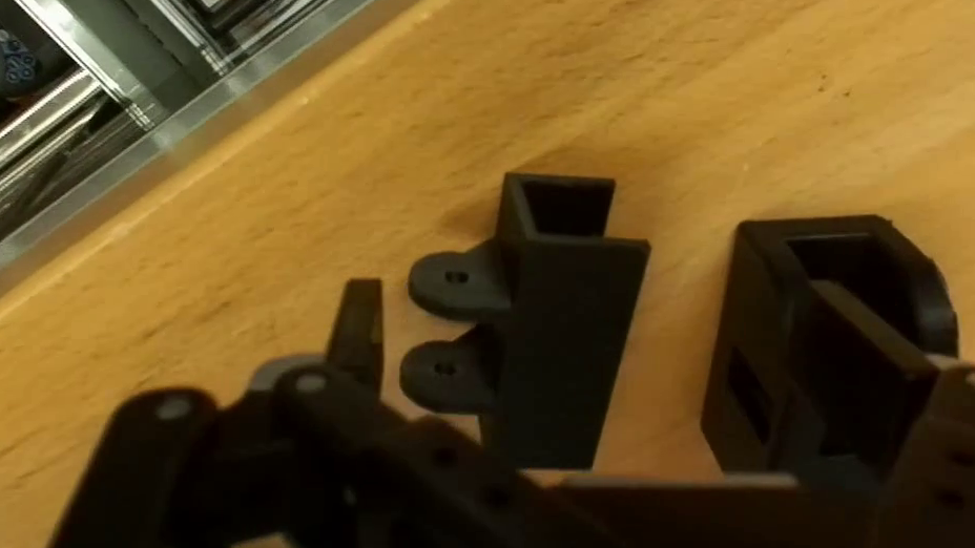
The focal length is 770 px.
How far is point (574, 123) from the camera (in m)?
0.205
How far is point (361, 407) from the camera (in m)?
0.108
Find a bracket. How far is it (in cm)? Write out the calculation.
Pixel: (541, 283)
Edges: (409, 281), (625, 339)
Apparent size = √((625 − 409)² + (339 − 281)²) = 224 px
Actual size ≈ 5.7 cm
Distance from the camera = focal length × actual size ÷ apparent size = 770 × 5.7 ÷ 224 = 19.6 cm
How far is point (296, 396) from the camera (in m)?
0.111
